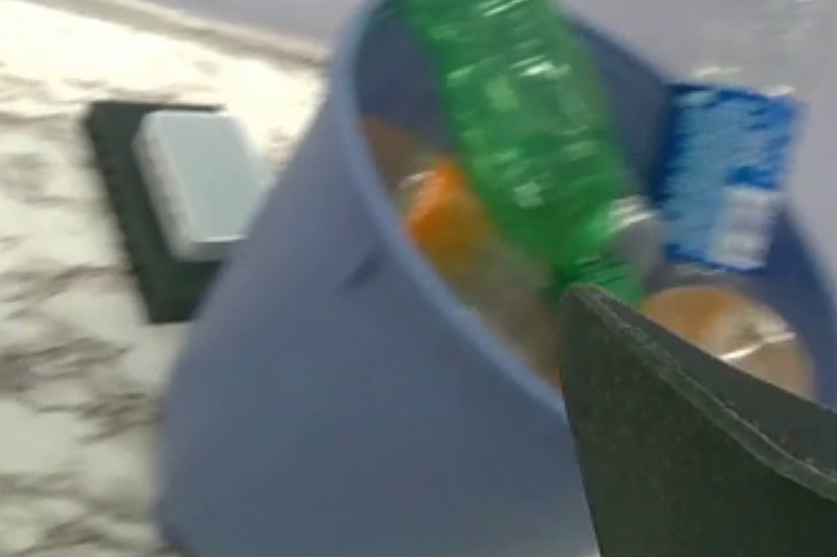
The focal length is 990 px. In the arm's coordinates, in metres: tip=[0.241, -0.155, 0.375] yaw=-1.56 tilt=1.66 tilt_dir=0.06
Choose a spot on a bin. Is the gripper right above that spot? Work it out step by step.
Bin: at (374, 424)
Where the gripper would land: below the image
Offset right in the image ≈ 0.109 m
Offset up in the image ≈ 0.093 m
Image right, in the arm's axes = (cos(yaw), sin(yaw)) = (cos(-1.56), sin(-1.56)) = (0.011, -1.000)
Image up, in the arm's axes = (-sin(yaw), cos(yaw)) = (1.000, 0.011)
Move = offset right × image right + offset up × image up = 0.109 × (0.011, -1.000) + 0.093 × (1.000, 0.011) = (0.094, -0.108) m
Target = tip + move = (0.241, -0.155) + (0.094, -0.108) = (0.335, -0.263) m
Distance to move = √(0.094² + (-0.108)²) = 0.143 m
Lined up (within 0.02 m)? 0.143 ≥ 0.02, so no
